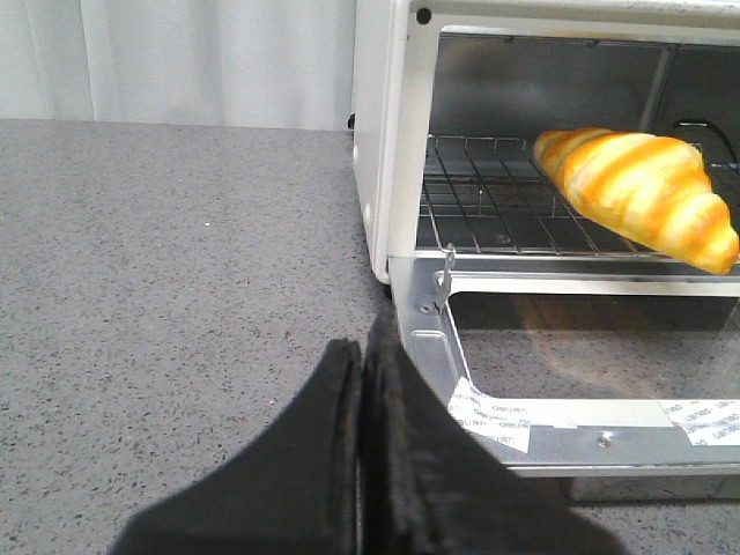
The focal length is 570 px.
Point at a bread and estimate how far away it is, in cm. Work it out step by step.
Pixel: (641, 184)
Endpoints: (622, 235), (662, 136)
Size in the image = sqrt((662 - 622)^2 + (235 - 136)^2) = 107 px
Physical size: about 6.4 cm
Distance = focal length * physical size / size in the image = 570 * 6.4 / 107 = 34.1 cm
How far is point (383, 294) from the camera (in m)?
0.408
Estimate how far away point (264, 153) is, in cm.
64.6
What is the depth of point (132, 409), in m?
0.299
